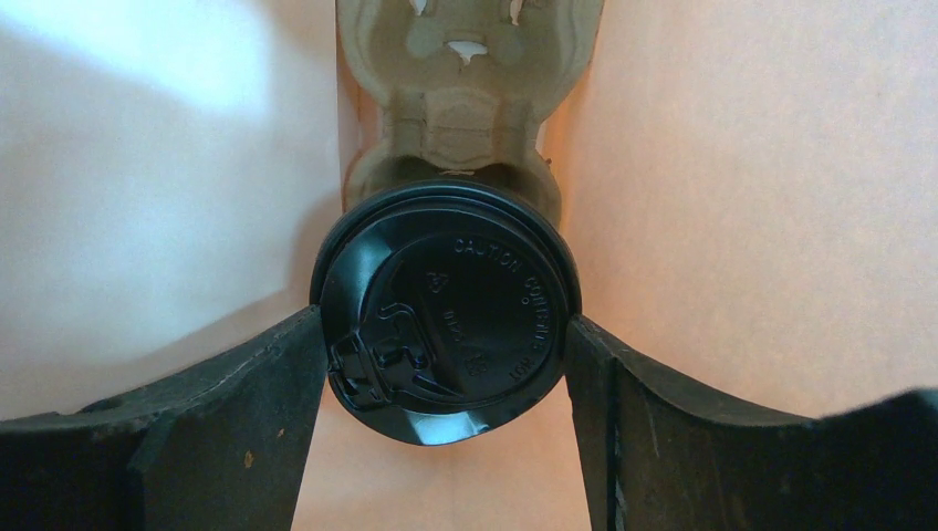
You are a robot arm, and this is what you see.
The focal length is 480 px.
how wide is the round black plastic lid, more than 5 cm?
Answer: Yes
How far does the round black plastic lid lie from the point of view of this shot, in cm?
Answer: ~13.7 cm
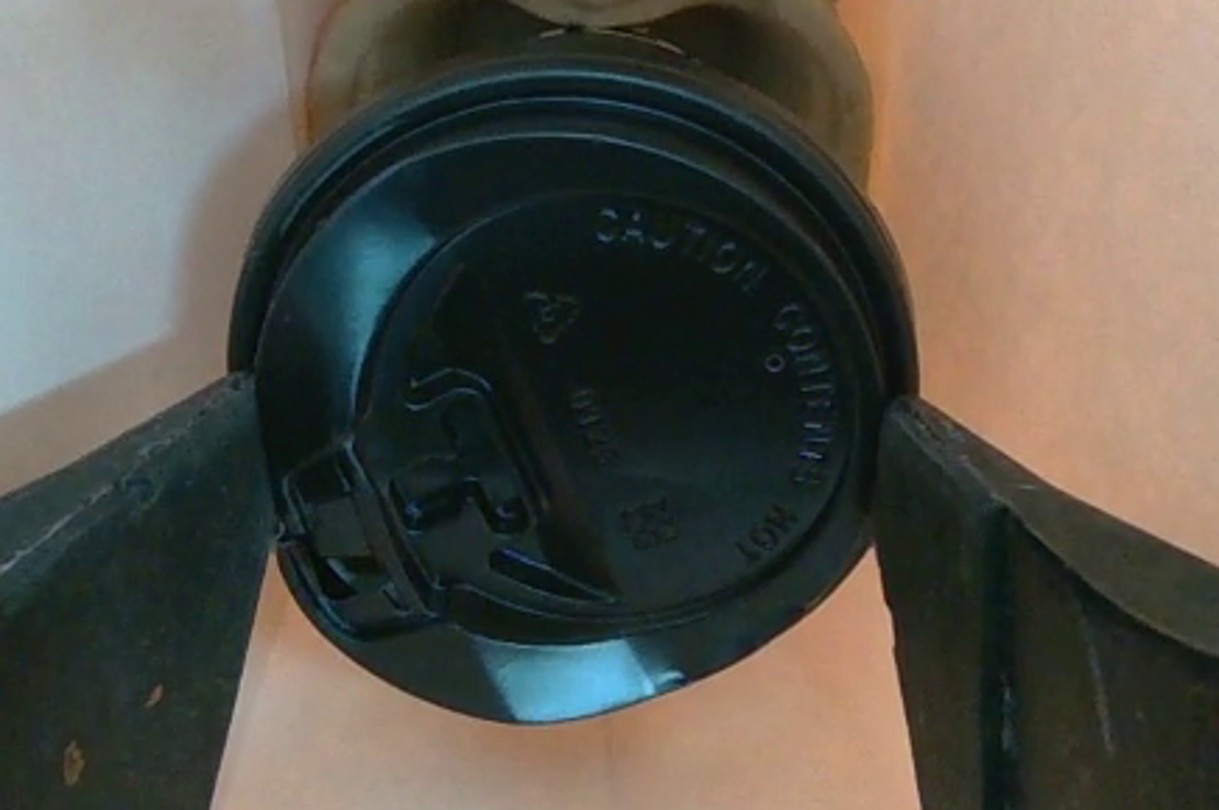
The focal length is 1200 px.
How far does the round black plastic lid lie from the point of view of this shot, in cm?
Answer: ~13.8 cm
